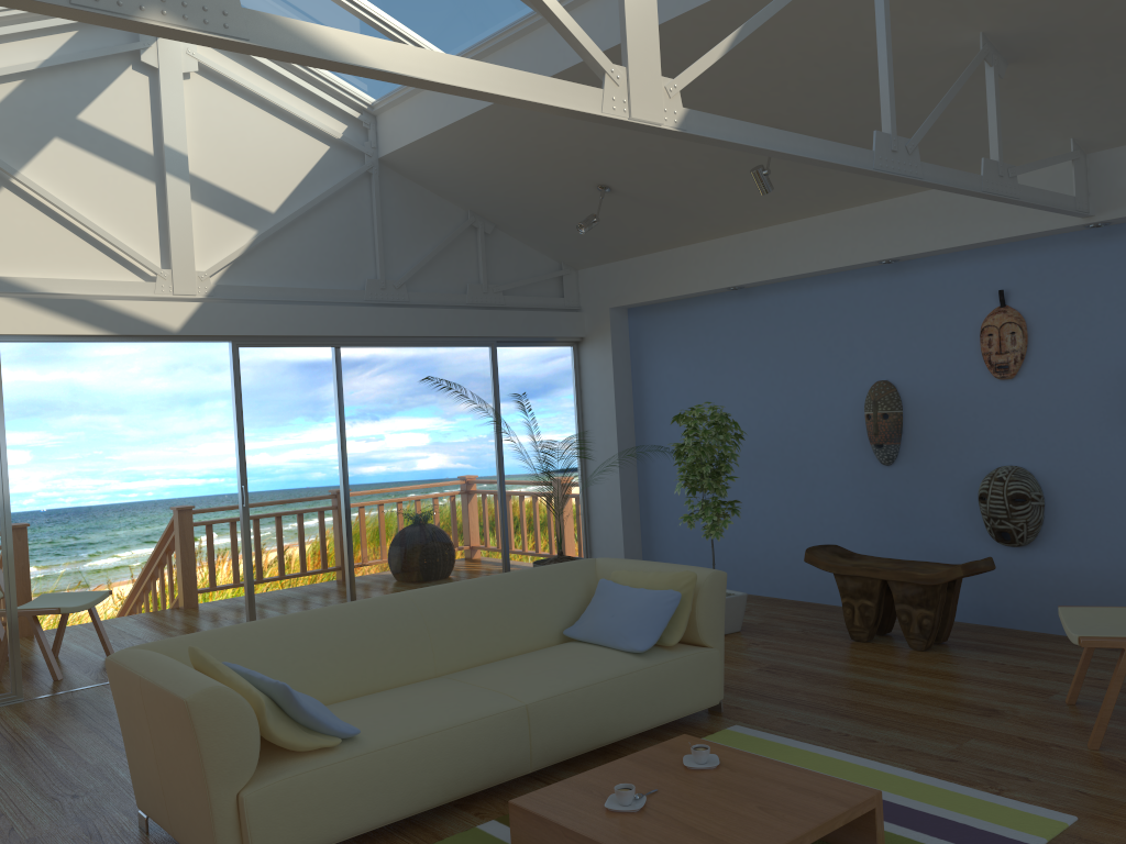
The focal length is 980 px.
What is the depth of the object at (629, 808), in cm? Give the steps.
Endpoints: (604, 802), (646, 803)
Physical span ≈ 12.5 cm
Span in the image = √((646 − 604)² + (803 − 802)²) = 42 px
Depth = focal length × physical span ÷ span in the image = 980 × 12.5 ÷ 42 = 291.7 cm
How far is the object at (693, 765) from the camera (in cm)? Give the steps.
Endpoints: (682, 762), (719, 761)
Physical span ≈ 12.3 cm
Span in the image = √((719 − 682)² + (762 − 761)²) = 37 px
Depth = focal length × physical span ÷ span in the image = 980 × 12.3 ÷ 37 = 325.8 cm
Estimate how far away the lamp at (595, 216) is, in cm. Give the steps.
Endpoints: (607, 186), (581, 234)
Physical span ≈ 36.5 cm
Span in the image = √((607 − 581)² + (234 − 186)²) = 55 px
Depth = focal length × physical span ÷ span in the image = 980 × 36.5 ÷ 55 = 650.4 cm
